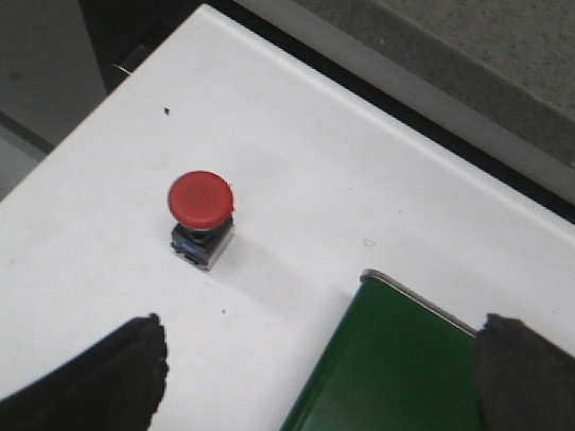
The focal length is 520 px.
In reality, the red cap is 3.6 centimeters wide.
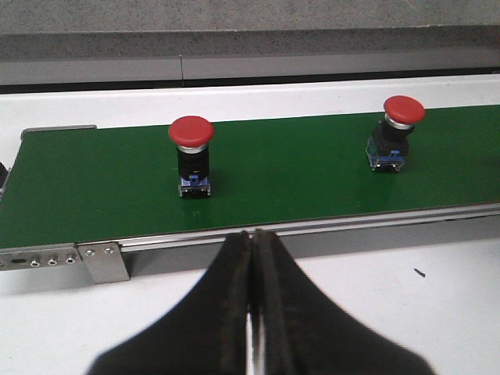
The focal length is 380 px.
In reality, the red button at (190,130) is 3.6 centimeters wide.
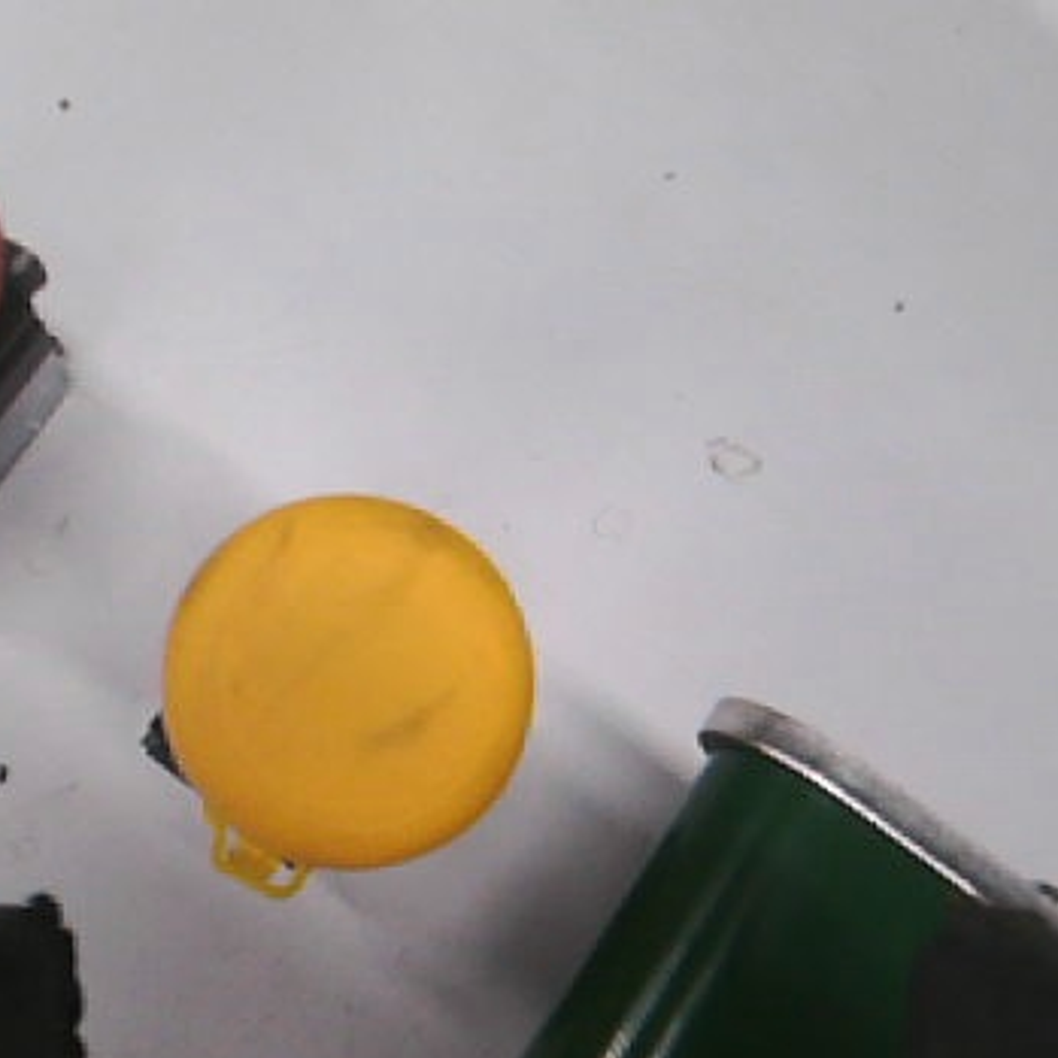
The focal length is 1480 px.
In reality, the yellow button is 3.8 centimeters wide.
